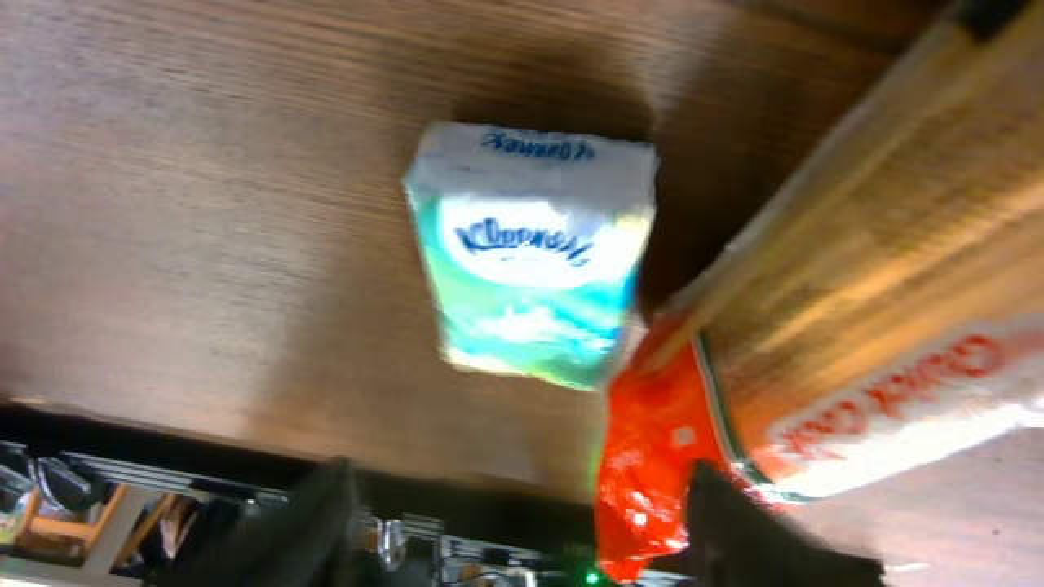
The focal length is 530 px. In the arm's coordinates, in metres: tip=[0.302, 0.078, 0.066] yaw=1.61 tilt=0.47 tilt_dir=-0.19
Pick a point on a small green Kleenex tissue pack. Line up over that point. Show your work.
Small green Kleenex tissue pack: at (530, 253)
Where the gripper would land: (541, 287)
Offset right in the image ≈ -0.003 m
Offset up in the image ≈ 0.010 m
Image right, in the arm's axes = (cos(yaw), sin(yaw)) = (cos(1.61), sin(1.61)) = (-0.039, 0.999)
Image up, in the arm's axes = (-sin(yaw), cos(yaw)) = (-0.999, -0.039)
Move = offset right × image right + offset up × image up = -0.003 × (-0.039, 0.999) + 0.010 × (-0.999, -0.039) = (-0.010, -0.003) m
New position = tip + move = (0.302, 0.078) + (-0.010, -0.003) = (0.292, 0.075) m
Length of the move = √((-0.010)² + (-0.003)²) = 0.010 m
Already lined up (within 0.02 m)? 0.010 < 0.02, so yes
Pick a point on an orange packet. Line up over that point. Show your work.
Orange packet: at (847, 359)
Where the gripper would land: (541, 287)
Offset right in the image ≈ 0.058 m
Offset up in the image ≈ 0.014 m (measured parallel to the ground, though from here the point appears below the landing spot)
Image right, in the arm's axes = (cos(yaw), sin(yaw)) = (cos(1.61), sin(1.61)) = (-0.039, 0.999)
Image up, in the arm's axes = (-sin(yaw), cos(yaw)) = (-0.999, -0.039)
Move = offset right × image right + offset up × image up = 0.058 × (-0.039, 0.999) + 0.014 × (-0.999, -0.039) = (-0.016, 0.057) m
New position = tip + move = (0.302, 0.078) + (-0.016, 0.057) = (0.286, 0.135) m
Length of the move = √((-0.016)² + 0.057²) = 0.059 m
Already lined up (within 0.02 m)? 0.059 ≥ 0.02, so no
